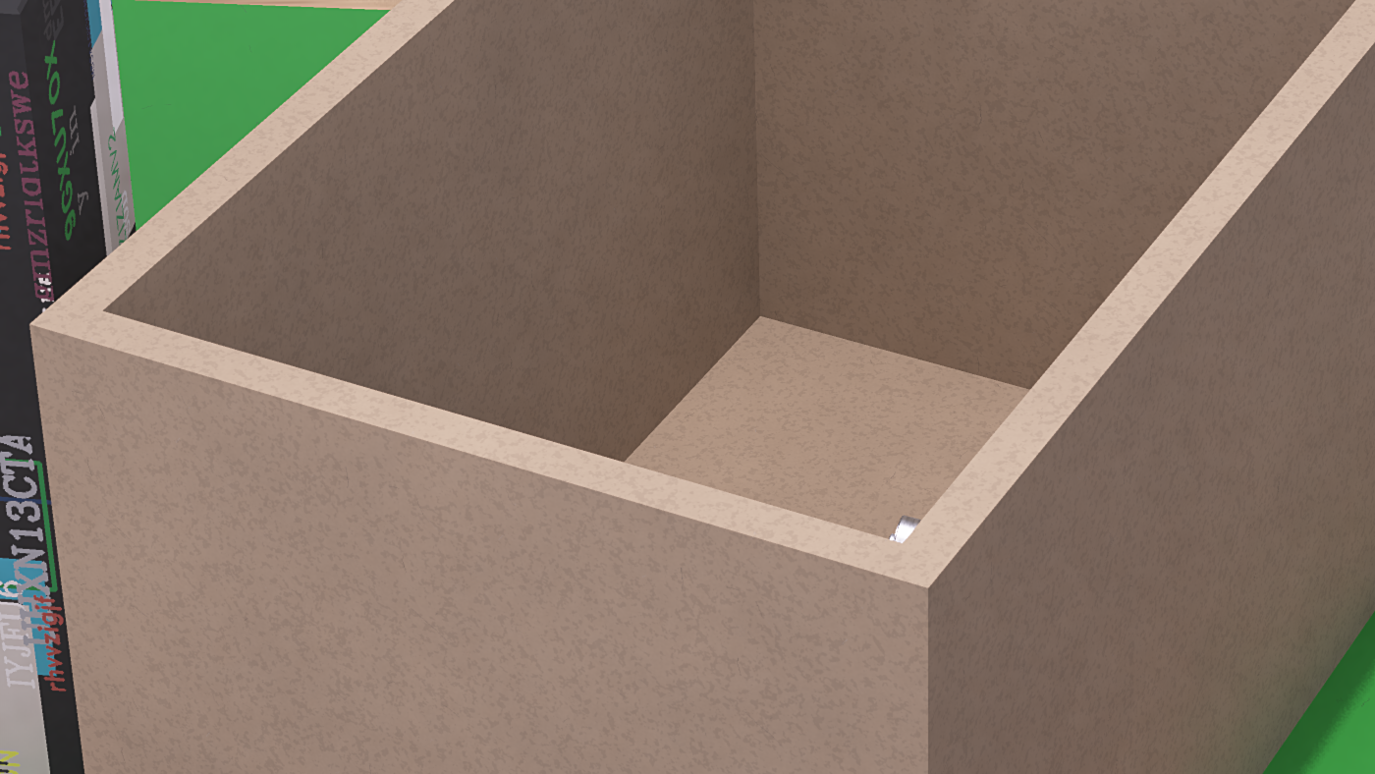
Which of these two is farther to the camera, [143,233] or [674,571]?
[143,233]

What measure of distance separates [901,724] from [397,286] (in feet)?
0.722

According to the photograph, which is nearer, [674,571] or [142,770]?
[674,571]

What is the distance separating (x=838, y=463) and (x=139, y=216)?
0.744 ft

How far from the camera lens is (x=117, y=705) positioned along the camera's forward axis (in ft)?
3.356

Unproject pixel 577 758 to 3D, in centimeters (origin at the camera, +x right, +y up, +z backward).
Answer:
(-2.2, -7.4, -96.3)

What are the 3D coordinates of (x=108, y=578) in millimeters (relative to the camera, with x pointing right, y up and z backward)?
(-119, -39, -1003)

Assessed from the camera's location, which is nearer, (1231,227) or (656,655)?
(656,655)

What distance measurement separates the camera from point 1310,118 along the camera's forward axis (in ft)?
3.370

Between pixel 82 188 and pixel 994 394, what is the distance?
284 mm

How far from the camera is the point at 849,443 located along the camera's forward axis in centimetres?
122.4

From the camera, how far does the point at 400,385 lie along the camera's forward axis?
43.37 inches

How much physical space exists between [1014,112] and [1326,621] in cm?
15.5

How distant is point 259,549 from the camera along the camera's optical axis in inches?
38.44

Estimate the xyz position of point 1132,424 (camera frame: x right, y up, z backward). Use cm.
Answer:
(8.9, -0.8, -97.3)

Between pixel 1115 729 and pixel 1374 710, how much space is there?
0.141m

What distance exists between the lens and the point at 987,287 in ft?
4.039

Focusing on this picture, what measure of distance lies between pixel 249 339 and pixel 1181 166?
0.862 feet

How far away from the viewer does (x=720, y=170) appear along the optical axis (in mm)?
1228

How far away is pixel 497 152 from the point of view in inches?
43.92

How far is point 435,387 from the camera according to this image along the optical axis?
1118mm
